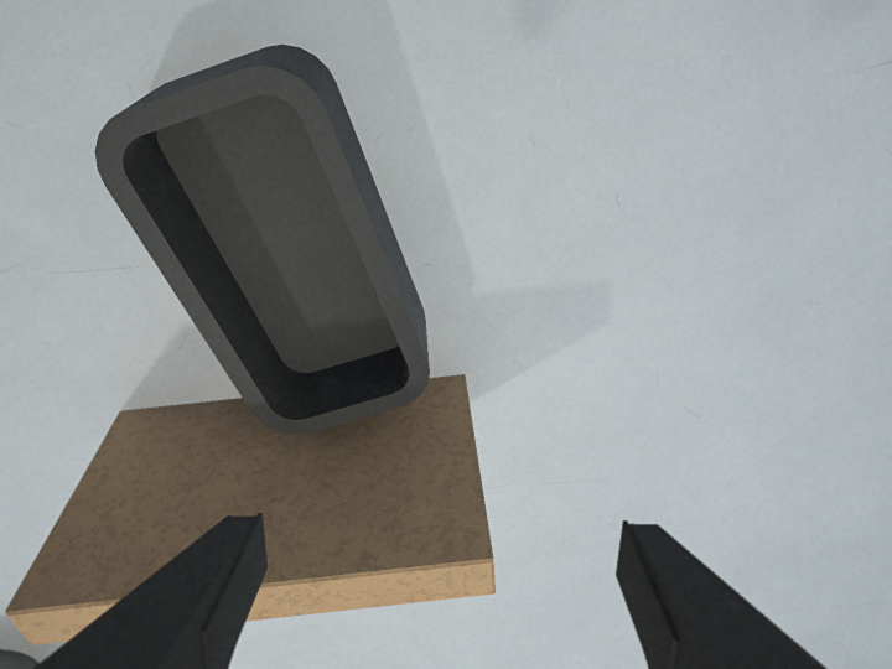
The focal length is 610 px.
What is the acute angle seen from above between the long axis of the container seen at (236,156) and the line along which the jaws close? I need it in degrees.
Around 72°

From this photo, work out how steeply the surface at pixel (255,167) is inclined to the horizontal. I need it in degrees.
Around 0°

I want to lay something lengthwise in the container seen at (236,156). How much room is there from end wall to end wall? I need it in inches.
Around 4in

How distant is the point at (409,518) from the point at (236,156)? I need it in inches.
Around 4in

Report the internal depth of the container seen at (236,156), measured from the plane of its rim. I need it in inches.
Around 1in

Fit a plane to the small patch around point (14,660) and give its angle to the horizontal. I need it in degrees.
Around 41°

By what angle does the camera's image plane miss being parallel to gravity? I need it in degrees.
Around 56°

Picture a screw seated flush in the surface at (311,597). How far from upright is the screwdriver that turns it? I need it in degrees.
Around 0°

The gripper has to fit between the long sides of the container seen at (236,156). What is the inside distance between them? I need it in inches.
Around 2in

